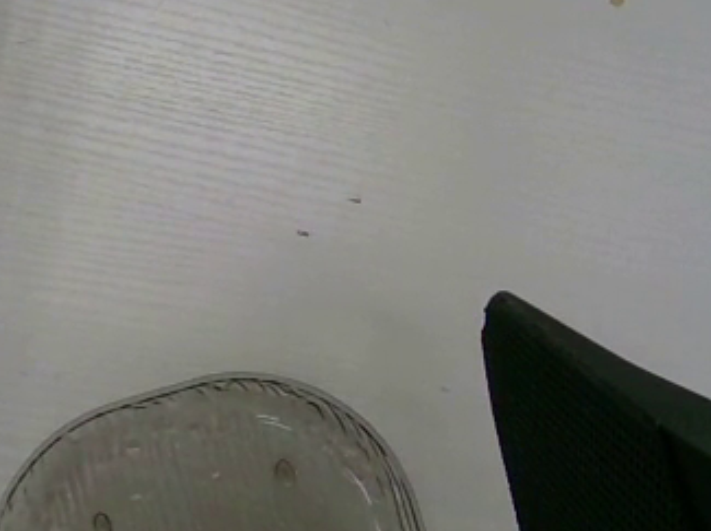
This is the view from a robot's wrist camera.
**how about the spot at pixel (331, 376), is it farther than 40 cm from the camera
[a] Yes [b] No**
b

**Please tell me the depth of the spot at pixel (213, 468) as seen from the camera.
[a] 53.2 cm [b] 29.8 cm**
b

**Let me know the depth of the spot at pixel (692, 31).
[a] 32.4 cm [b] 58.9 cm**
a

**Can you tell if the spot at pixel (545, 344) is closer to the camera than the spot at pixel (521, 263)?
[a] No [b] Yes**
b

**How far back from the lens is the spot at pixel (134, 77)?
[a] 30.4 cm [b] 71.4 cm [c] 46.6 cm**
a

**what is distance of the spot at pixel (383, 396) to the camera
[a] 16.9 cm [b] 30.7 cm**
b

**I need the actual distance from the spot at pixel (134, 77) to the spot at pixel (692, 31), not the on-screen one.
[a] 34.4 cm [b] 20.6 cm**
b

